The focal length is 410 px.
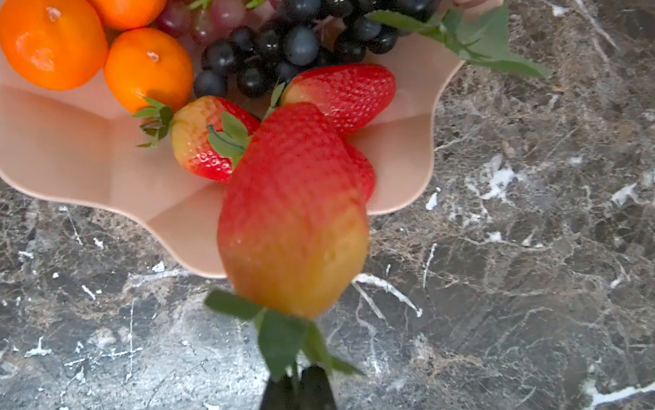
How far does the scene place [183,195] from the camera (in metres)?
0.202

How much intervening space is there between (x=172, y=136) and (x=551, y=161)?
0.789ft

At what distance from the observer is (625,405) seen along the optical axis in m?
0.312

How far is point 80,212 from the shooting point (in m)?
0.232

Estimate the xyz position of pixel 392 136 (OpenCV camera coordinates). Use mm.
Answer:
(33, -34, 211)

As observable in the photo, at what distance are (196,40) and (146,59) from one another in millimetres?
38

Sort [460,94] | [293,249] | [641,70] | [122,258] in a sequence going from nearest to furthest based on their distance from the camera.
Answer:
[293,249] → [122,258] → [460,94] → [641,70]

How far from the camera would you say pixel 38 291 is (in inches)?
9.19

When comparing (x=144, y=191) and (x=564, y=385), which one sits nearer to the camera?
(x=144, y=191)

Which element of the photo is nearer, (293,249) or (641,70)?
(293,249)

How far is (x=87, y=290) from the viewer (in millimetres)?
238

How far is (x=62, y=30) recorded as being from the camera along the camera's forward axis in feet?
0.537

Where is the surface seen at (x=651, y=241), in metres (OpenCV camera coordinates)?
(0.221, 0.021, 0.301)

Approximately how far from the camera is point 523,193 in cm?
28.1

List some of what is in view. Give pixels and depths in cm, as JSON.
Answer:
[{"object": "bench", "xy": [537, 366], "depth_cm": 29.6}, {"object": "fruit bowl", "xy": [68, 163], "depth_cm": 17.8}, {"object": "strawberry", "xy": [293, 207], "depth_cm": 9.0}, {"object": "kumquats", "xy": [150, 66], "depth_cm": 18.8}, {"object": "tangerines", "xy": [51, 36], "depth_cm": 16.2}]

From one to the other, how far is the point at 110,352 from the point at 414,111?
0.218 meters

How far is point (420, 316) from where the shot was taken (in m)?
0.277

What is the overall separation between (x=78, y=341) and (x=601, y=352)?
0.338m
